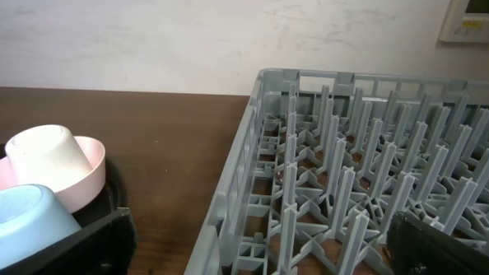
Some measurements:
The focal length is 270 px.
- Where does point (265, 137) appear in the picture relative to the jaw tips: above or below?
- Point (265, 137) appears above the jaw tips in the picture.
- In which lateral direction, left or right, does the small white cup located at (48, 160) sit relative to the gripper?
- Left, judging by the image.
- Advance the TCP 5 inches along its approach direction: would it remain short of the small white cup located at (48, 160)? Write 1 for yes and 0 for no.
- 1
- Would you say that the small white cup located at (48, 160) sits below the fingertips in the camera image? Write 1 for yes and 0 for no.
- 0.
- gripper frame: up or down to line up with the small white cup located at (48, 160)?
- The gripper should go down.
